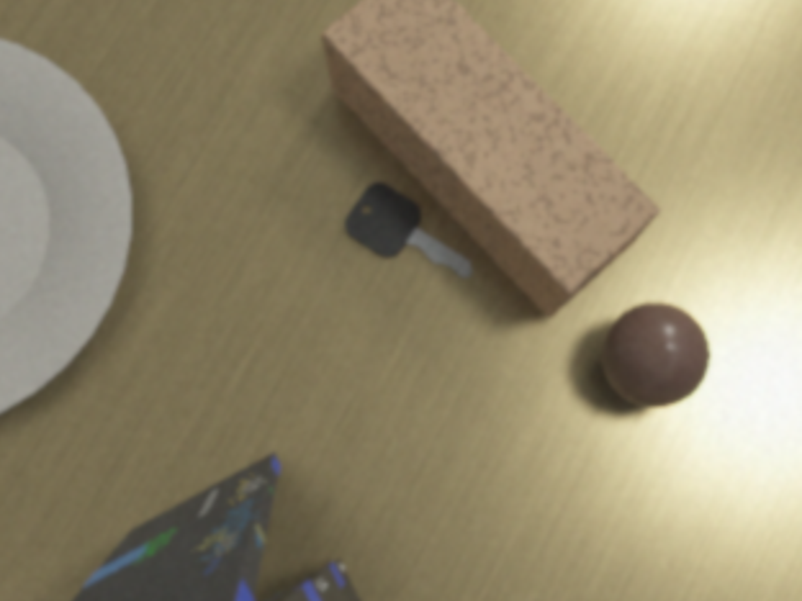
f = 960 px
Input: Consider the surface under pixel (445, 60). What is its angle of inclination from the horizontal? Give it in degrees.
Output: 0 degrees
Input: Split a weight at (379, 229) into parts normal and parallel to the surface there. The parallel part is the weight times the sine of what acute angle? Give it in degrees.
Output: 0 degrees
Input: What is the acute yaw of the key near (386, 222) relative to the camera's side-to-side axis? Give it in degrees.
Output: 34 degrees
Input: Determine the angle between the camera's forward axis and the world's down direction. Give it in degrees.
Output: 12 degrees
